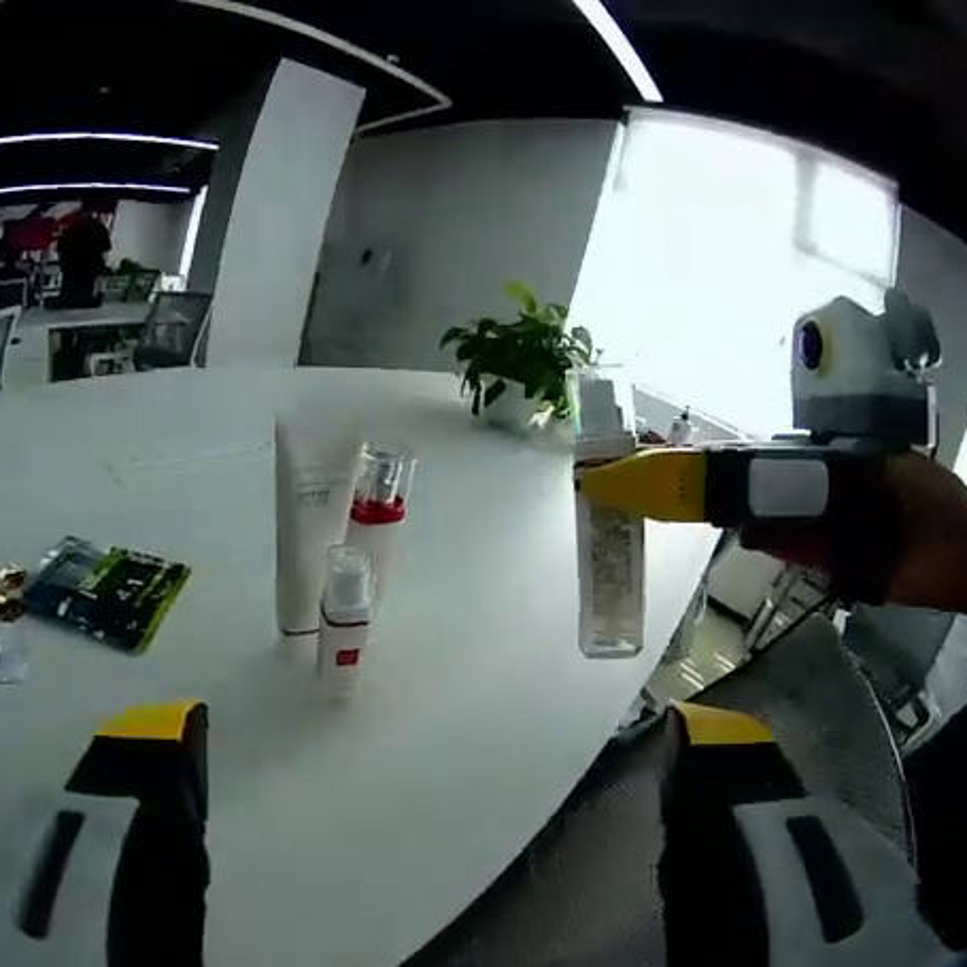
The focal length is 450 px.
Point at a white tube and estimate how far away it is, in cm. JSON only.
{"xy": [315, 457], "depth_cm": 25.1}
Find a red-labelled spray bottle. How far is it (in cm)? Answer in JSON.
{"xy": [385, 466], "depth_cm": 29.5}
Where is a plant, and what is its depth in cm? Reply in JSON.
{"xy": [532, 351], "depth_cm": 98.0}
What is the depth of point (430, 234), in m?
2.816
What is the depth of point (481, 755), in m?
0.281
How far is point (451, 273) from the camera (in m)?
2.788
